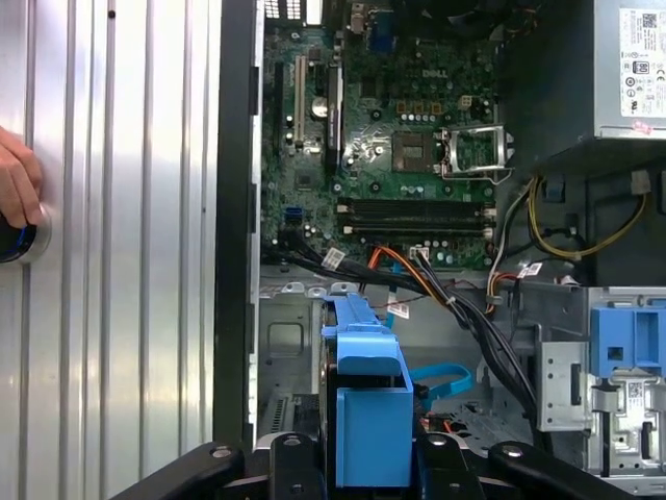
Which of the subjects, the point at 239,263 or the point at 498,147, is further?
the point at 498,147

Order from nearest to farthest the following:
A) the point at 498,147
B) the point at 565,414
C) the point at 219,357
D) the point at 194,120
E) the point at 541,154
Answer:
the point at 219,357, the point at 565,414, the point at 541,154, the point at 498,147, the point at 194,120

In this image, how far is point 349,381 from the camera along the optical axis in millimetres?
115

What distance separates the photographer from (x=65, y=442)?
16.46 inches

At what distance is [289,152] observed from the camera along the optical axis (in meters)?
0.414

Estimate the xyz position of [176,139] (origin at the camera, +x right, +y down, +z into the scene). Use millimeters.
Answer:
(-162, -121, 431)

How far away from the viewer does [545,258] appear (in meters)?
0.436

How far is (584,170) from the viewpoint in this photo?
0.384 meters

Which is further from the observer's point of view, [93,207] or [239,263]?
[93,207]

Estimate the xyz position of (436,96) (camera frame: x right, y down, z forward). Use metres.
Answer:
(0.110, -0.164, 0.426)

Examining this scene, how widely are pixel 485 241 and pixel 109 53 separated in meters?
0.440

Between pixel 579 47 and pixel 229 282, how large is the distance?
1.007 ft

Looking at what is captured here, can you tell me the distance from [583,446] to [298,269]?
0.900 feet

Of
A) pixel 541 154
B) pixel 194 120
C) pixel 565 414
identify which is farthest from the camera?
pixel 194 120

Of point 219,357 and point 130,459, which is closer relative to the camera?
point 219,357

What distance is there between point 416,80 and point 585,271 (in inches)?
10.54

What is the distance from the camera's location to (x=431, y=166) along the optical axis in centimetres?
42.2

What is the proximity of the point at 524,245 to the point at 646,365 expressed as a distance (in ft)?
0.600

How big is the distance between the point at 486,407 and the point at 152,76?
1.627 feet

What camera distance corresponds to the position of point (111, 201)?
0.426m

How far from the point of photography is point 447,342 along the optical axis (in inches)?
17.33

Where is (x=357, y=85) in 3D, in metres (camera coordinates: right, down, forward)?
(0.028, -0.173, 0.423)

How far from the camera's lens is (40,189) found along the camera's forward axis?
0.422m
